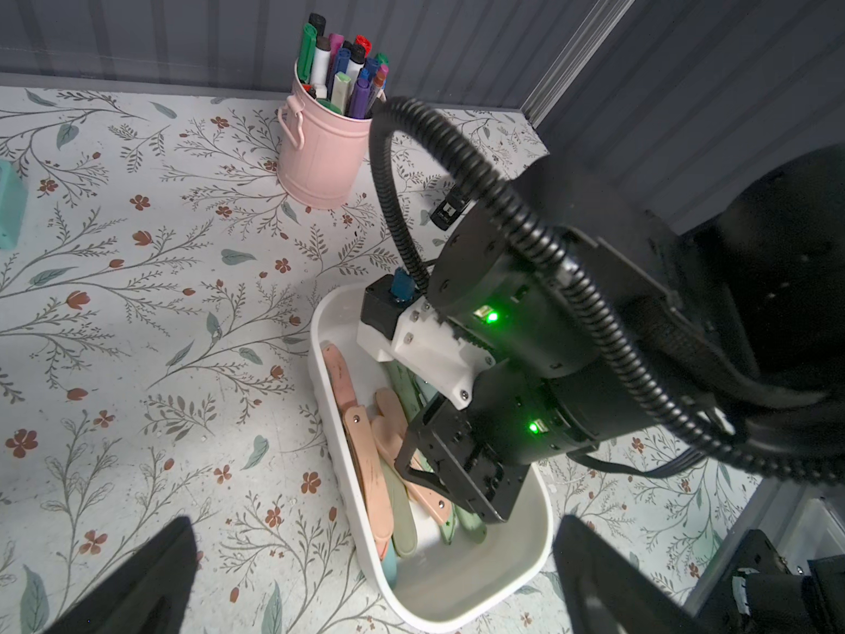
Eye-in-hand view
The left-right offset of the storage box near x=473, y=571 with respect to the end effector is 0.079 meters right.
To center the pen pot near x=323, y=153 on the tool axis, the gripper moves 0.050 meters left and 0.068 meters up.
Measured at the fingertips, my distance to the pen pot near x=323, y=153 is 0.352 meters.
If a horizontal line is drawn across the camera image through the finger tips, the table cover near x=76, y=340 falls above it.
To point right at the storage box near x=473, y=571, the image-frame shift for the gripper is down.
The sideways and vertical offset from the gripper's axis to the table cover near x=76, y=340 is 0.229 meters left and 0.048 meters down.
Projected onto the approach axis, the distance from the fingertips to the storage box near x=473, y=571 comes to 0.115 meters.
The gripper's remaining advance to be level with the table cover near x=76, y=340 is 0.185 meters.
